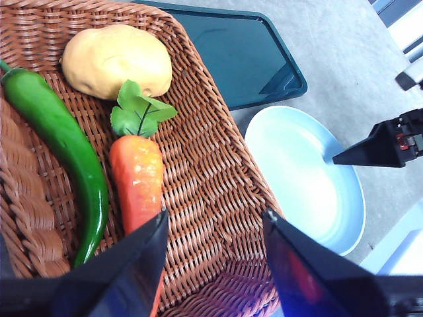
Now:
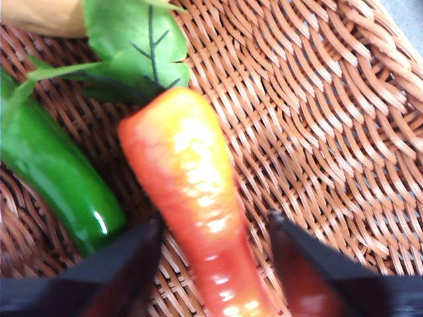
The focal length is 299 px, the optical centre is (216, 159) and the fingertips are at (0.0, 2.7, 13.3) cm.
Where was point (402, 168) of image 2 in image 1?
[239, 192]
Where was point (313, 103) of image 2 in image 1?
[205, 159]
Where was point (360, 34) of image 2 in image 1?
[227, 132]
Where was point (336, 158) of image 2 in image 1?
[212, 188]
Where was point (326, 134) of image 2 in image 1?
[209, 174]
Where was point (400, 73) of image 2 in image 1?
[240, 149]
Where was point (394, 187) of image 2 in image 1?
[237, 203]
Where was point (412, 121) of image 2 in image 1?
[243, 169]
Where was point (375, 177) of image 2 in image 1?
[229, 198]
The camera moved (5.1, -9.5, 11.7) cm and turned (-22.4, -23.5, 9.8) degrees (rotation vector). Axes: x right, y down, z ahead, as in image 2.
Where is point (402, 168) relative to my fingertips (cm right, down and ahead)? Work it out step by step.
Same point in image 1: (239, 192)
Lens distortion: small
Without the rotation = (239, 192) rotated by (22.4, 23.5, -9.8) degrees = (375, 50)
Disparity in y = 50 − 168 = -118 px
Pixels from centre = 50 − 159 = -109 px
Depth = (focal length × move down − pixels from centre × move ahead) / disparity = (299 × (-9.5) − (-109) × 11.7) / (-118) = (-2840.5 − (-1275.3)) / (-118) = -1565.2 / (-118) = 13.3 cm
Right of the camera = (x − centre x) × depth / focal length = (402 − 216) × 13.3 / 299 = 8.3 cm
Down from the camera = (y − centre y) × depth / focal length = (168 − 159) × 13.3 / 299 = 0.4 cm
Offset = (right, down, depth) − fingertips = (8.3, 0.4, 13.3) − (0.0, 2.7, 13.3) = (8.3, -2.3, 0.0) cm
Between the fingers? no
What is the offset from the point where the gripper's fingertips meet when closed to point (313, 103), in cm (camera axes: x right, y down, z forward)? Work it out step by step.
Same point in image 1: (205, 159)
Lens distortion: small
Without the rotation = (205, 159) rotated by (22.4, 23.5, -9.8) degrees = (328, 20)
Disparity in y = 20 − 103 = -83 px
Pixels from centre = 20 − 159 = -139 px
Depth = (focal length × move down − pixels from centre × move ahead) / disparity = (299 × (-9.5) − (-139) × 11.7) / (-83) = (-2840.5 − (-1626.3)) / (-83) = -1214.2 / (-83) = 14.6 cm
Right of the camera = (x − centre x) × depth / focal length = (313 − 216) × 14.6 / 299 = 4.7 cm
Down from the camera = (y − centre y) × depth / focal length = (103 − 159) × 14.6 / 299 = -2.7 cm
Offset = (right, down, depth) − fingertips = (4.7, -2.7, 14.6) − (0.0, 2.7, 13.3) = (4.7, -5.4, 1.3) cm
Between the fingers? no
